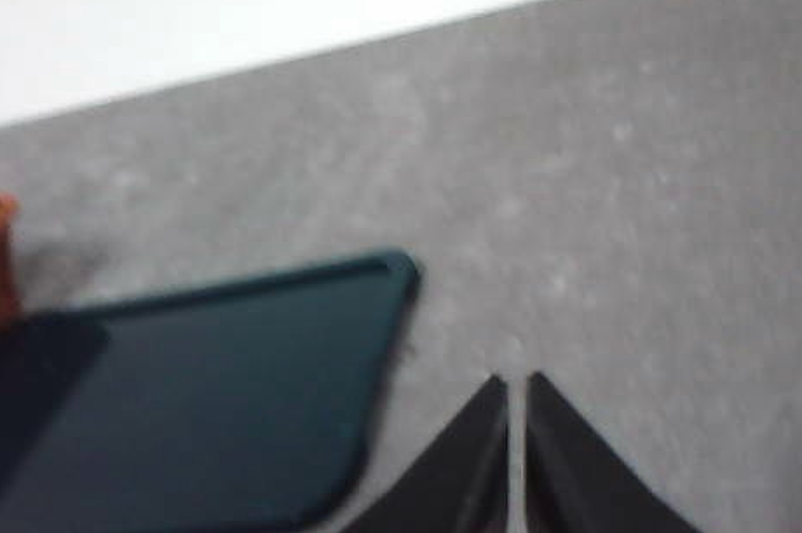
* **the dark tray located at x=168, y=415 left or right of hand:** left
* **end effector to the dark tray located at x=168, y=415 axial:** 8 in
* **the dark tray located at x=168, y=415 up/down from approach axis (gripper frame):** 6 in down
